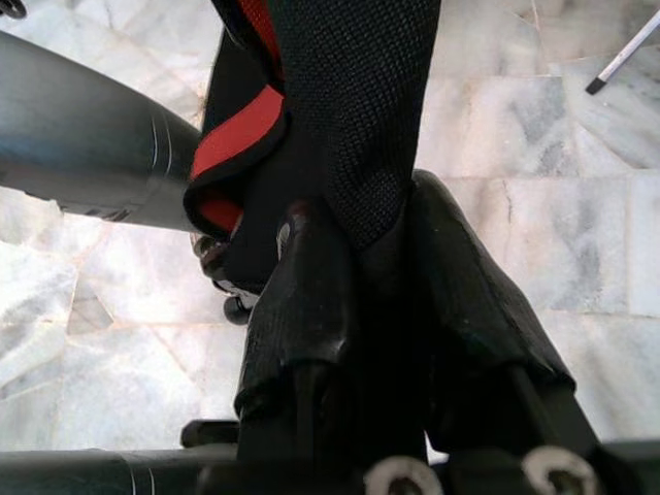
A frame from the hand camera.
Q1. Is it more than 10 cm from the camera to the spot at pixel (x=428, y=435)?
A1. Nope.

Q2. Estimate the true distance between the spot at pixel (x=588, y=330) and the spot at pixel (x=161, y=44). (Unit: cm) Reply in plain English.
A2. The 3D distance between the spot at pixel (x=588, y=330) and the spot at pixel (x=161, y=44) comes to 119.7 cm.

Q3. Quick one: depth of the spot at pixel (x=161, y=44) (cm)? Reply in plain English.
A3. In this image, the depth of the spot at pixel (x=161, y=44) is roughly 110.8 cm.

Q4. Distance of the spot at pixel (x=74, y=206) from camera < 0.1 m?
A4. Nope.

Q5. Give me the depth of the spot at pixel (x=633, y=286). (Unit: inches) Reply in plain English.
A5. The estimated depth of the spot at pixel (x=633, y=286) from the camera is 30.1 in.

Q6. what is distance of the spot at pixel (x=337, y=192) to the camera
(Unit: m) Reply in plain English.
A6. The spot at pixel (x=337, y=192) sits 0.069 m from the camera.

